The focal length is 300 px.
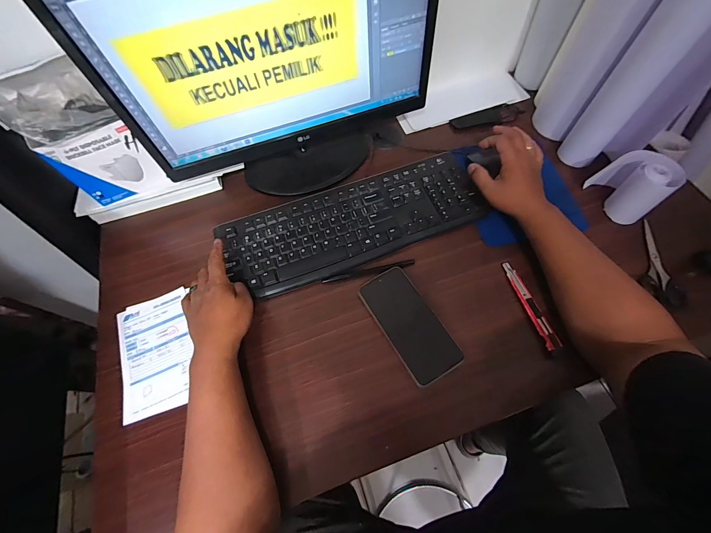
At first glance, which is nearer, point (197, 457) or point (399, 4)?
point (197, 457)

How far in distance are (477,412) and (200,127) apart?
537mm

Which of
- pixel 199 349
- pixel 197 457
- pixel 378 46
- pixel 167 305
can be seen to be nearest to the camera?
pixel 197 457

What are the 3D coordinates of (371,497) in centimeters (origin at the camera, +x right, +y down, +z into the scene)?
(5.2, 73.4, 96.6)

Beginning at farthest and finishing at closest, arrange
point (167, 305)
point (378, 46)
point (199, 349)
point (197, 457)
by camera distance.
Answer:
point (167, 305)
point (378, 46)
point (199, 349)
point (197, 457)

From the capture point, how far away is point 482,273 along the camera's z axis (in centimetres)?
47.4

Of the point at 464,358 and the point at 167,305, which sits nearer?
the point at 464,358

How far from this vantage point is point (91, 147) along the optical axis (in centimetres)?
42.9

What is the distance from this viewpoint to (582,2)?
0.499 metres

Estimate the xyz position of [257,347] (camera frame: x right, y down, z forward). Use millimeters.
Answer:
(-141, 117, 437)

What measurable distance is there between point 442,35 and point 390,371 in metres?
0.667

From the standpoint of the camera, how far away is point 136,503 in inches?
14.60

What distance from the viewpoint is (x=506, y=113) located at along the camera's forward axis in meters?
0.620

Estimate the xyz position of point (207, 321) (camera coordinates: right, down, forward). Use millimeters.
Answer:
(-187, 70, 384)

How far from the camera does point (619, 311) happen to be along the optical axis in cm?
36.9

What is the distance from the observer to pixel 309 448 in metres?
0.385

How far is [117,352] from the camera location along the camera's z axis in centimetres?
44.5

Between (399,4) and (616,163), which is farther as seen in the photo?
(616,163)

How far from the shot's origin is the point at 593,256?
0.398m

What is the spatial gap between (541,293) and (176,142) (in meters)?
0.575

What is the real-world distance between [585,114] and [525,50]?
22.1 centimetres

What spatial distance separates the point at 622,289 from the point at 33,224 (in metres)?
0.863

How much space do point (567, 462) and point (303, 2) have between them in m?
0.800
